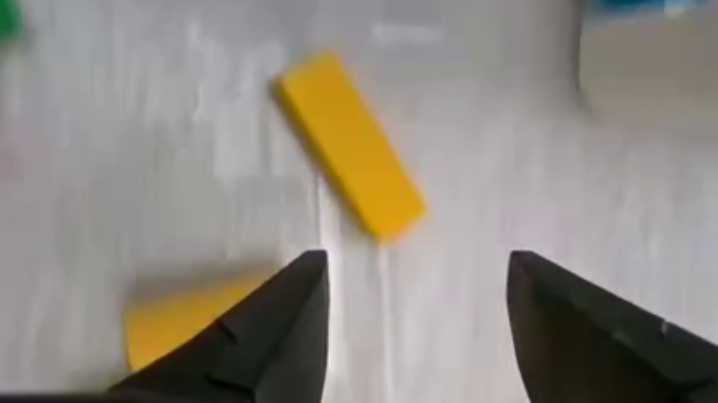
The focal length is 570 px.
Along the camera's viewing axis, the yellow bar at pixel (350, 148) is 8.5 in out.
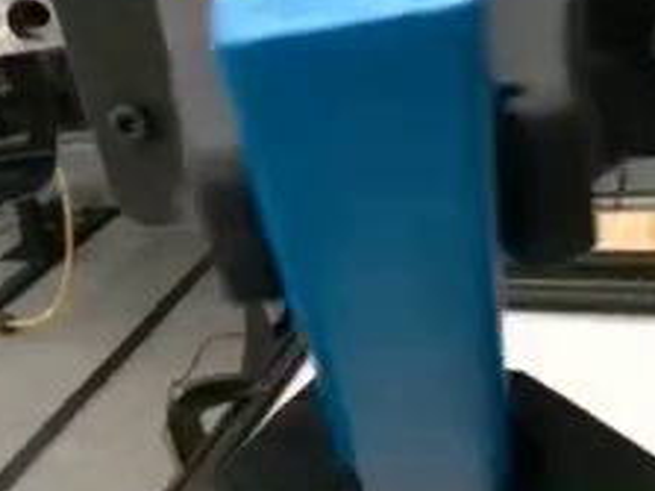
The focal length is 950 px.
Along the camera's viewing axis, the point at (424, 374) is 2.7 in out.
